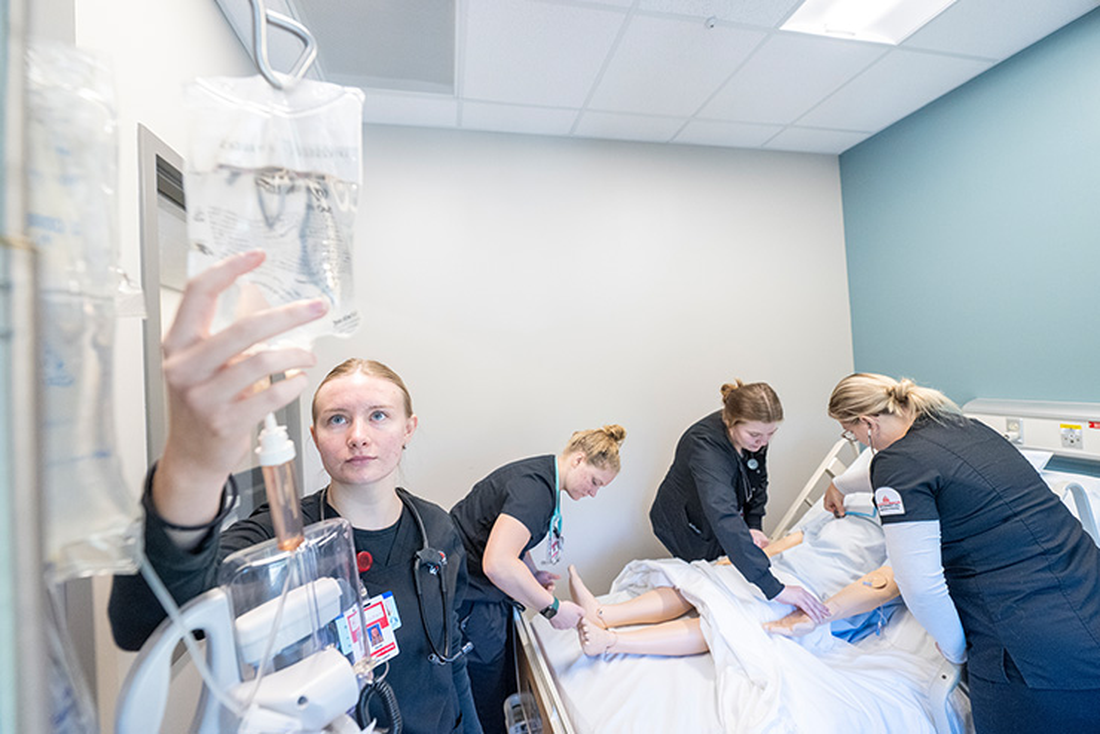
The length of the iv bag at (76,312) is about 30.9 cm.
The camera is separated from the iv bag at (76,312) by 34.8 cm.
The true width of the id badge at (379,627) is 4.6 cm.
